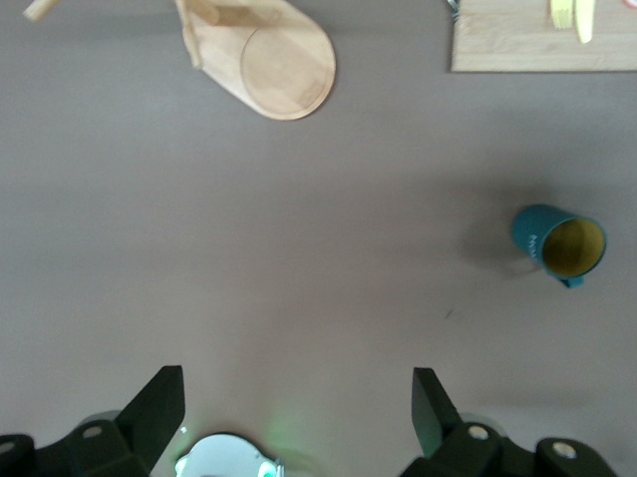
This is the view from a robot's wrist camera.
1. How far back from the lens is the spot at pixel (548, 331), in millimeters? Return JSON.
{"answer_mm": 616}
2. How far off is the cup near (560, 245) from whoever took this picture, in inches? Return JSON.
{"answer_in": 22}
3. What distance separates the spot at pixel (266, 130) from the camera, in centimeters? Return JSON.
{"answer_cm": 56}
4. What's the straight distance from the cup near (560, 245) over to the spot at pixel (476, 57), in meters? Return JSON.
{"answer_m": 0.29}
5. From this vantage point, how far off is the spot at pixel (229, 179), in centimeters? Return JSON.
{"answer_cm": 58}
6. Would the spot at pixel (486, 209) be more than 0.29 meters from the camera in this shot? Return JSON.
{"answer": true}
